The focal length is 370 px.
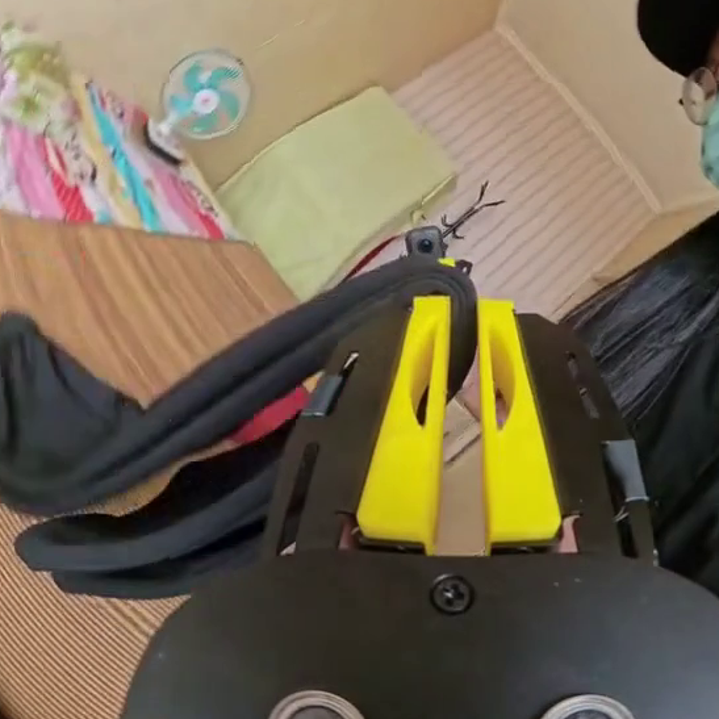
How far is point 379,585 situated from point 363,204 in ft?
7.049

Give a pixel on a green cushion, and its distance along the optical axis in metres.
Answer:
(339, 182), 1.996 metres

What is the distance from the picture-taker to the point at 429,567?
0.178 ft

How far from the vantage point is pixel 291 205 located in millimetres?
1999

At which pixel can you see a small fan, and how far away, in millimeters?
(205, 96), 1057 millimeters

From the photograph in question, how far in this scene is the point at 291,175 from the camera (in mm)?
1982

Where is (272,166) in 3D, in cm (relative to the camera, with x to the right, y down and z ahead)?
(-55.9, -107.9, 198.1)

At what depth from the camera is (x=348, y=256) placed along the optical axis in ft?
6.575

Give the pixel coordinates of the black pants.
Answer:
(83, 438)

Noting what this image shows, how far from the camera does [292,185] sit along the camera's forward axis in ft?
6.515

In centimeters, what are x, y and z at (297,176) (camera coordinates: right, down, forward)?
(-40.1, -101.5, 198.1)

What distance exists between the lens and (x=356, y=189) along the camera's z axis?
2.001m

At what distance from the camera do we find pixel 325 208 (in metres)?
1.987

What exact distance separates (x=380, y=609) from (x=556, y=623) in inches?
1.04

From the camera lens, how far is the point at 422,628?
0.048m
